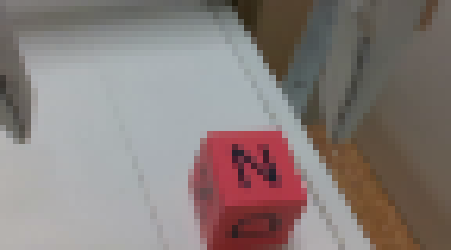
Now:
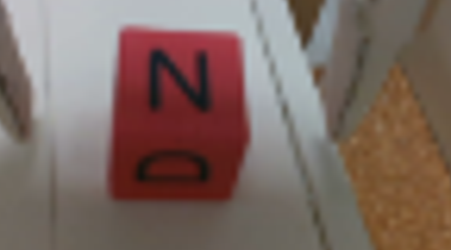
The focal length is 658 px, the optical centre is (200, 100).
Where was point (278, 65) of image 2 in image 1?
[291, 144]
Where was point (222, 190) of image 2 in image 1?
[282, 238]
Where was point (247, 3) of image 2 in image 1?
[258, 100]
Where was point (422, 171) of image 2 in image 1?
[375, 206]
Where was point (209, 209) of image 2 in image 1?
out of view
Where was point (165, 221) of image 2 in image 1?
out of view
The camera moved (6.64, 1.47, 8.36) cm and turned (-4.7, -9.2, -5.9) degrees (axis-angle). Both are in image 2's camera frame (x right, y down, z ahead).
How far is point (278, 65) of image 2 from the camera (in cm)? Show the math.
Same point in image 1: (291, 144)
Lens distortion: small
Without the rotation = (291, 144) rotated by (4.7, 9.2, 5.9) degrees = (399, 106)
Shift in x = 399 - 278 = 121 px
Pixels from centre = 399 - 200 = 199 px
Depth = (focal length × move right - pixels from centre × move ahead) / shift = (658 × 6.64 - 199 × 8.36) / 121 = (4369.12 - 1663.64) / 121 = 2705.48 / 121 = 22.4 cm
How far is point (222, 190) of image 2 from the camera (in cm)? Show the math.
Same point in image 1: (282, 238)
Lens distortion: small
Without the rotation = (282, 238) rotated by (4.7, 9.2, 5.9) degrees = (378, 199)
Shift in x = 378 - 222 = 156 px
Pixels from centre = 378 - 200 = 178 px
Depth = (focal length × move right - pixels from centre × move ahead) / shift = (658 × 6.64 - 178 × 8.36) / 156 = (4369.12 - 1488.08) / 156 = 2881.04 / 156 = 18.5 cm
